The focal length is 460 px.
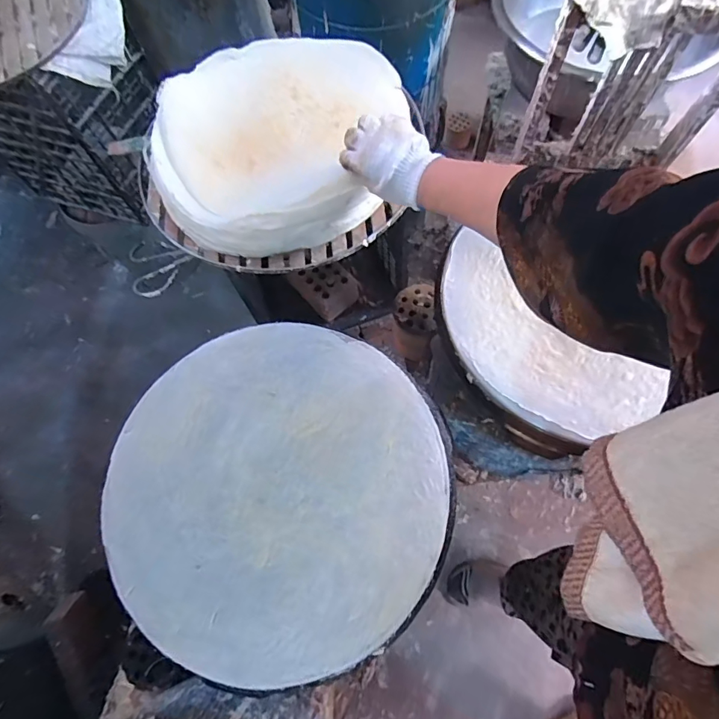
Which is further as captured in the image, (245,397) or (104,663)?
(104,663)

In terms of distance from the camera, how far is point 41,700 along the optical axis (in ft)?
3.280

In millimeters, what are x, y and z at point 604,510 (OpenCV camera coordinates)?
(125, 77, 232)

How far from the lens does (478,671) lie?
1188 mm

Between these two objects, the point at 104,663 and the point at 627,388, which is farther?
the point at 104,663

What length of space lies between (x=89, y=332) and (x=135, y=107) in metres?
0.849

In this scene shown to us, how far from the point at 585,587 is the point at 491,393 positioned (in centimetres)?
30.0

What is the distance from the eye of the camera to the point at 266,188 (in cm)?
65.5

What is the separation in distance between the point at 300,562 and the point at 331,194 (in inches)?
17.85

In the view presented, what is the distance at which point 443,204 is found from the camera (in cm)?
50.9

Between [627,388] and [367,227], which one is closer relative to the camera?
[627,388]

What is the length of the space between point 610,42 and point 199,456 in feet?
2.912

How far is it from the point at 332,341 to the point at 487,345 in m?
0.192

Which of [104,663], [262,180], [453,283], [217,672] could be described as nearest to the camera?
[217,672]

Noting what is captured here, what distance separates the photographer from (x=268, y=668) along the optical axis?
45.0 cm

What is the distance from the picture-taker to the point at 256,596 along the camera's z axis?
468 mm

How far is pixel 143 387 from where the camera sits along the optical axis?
61.06 inches

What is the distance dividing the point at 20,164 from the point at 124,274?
1.749 ft

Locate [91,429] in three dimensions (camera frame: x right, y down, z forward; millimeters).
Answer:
(-872, 227, 1486)

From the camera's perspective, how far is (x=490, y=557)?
1286 millimetres

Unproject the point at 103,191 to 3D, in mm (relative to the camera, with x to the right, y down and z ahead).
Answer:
(-654, -428, 1164)

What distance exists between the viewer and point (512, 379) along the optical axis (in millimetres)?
544

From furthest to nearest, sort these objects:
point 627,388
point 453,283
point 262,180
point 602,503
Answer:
point 262,180 > point 453,283 > point 627,388 > point 602,503
